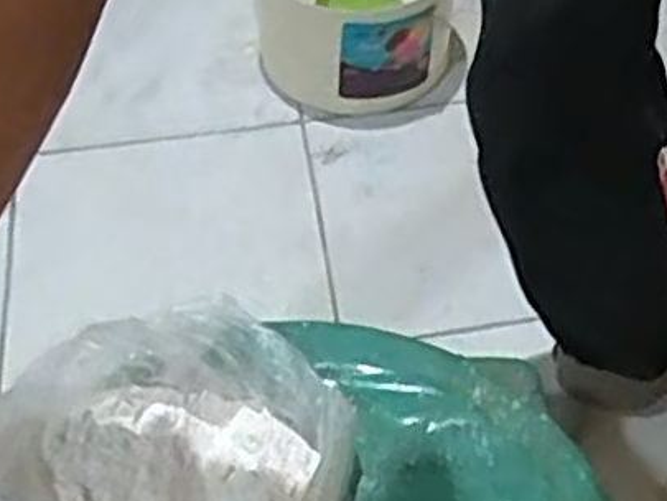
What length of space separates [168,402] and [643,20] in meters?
0.340

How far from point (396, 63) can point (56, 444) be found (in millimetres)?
624

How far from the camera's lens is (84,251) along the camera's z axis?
42.04 inches

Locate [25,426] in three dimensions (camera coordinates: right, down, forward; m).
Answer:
(-0.158, 0.090, 0.569)

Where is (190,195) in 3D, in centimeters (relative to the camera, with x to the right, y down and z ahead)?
(-14.7, -5.8, 109.7)

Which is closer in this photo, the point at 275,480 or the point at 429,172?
the point at 275,480

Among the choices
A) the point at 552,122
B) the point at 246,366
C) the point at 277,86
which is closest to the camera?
the point at 552,122

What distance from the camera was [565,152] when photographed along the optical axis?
558 mm

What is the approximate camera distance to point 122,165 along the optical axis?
1.114 m

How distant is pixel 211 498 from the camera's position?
0.584 m

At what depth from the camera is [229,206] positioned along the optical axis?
1.086 metres

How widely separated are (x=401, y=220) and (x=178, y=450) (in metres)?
0.508

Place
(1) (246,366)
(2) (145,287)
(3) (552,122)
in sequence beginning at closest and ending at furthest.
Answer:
(3) (552,122), (1) (246,366), (2) (145,287)

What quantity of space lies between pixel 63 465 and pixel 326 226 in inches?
21.12

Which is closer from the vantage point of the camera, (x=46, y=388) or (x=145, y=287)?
(x=46, y=388)

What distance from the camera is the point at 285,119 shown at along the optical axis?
1.140 meters

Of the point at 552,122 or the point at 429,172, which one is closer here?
the point at 552,122

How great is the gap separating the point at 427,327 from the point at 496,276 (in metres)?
0.080

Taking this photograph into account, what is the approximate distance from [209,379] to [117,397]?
0.050 meters

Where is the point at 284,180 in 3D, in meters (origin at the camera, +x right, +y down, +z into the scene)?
(-0.051, -0.074, 1.104)

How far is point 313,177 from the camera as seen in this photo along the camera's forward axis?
1.105 m

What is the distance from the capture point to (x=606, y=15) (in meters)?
0.537

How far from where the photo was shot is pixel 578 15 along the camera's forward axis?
0.527 metres
